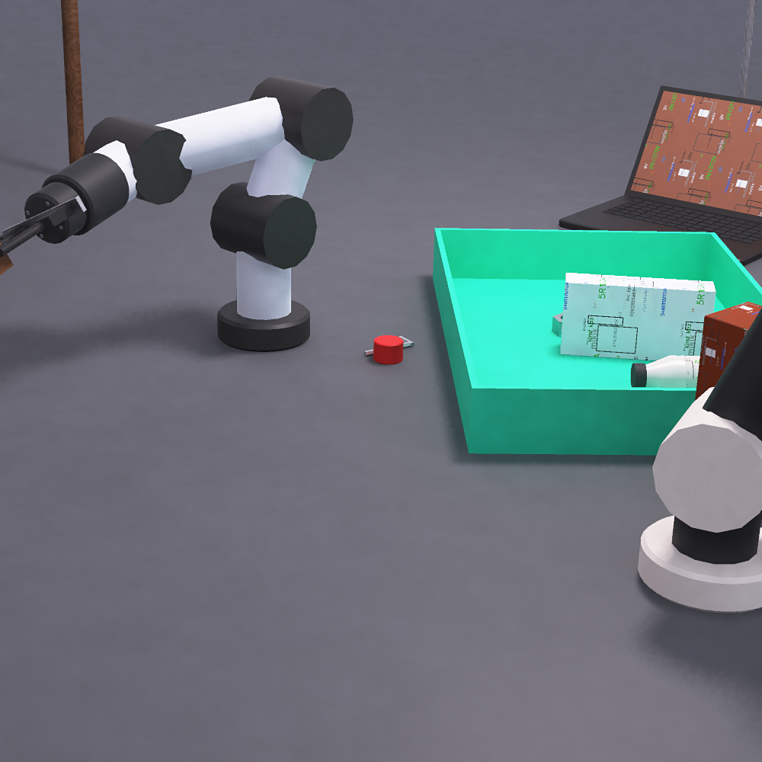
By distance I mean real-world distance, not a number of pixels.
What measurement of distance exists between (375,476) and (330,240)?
843 mm

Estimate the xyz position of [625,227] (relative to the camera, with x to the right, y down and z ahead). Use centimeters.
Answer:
(38.8, -24.4, 237.9)

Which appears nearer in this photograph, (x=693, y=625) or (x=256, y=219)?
(x=693, y=625)

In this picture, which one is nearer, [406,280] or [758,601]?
[758,601]

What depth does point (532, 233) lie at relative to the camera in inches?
83.49

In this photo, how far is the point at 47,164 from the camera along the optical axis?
2710 mm

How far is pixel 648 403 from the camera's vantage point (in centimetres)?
157.7

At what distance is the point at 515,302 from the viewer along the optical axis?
2048mm

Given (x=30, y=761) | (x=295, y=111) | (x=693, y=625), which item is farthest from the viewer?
(x=295, y=111)

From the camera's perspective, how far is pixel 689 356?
173.2cm

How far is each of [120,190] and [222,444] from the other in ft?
1.08

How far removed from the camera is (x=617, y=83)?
3.59 m

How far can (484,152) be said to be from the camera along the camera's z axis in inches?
113.82

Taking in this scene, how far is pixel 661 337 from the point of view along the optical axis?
1.84 metres

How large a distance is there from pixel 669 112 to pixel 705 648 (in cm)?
149.4

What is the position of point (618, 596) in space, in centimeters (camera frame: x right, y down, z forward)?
(20.9, 19.0, 132.0)

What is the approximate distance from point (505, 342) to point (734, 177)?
0.76 meters
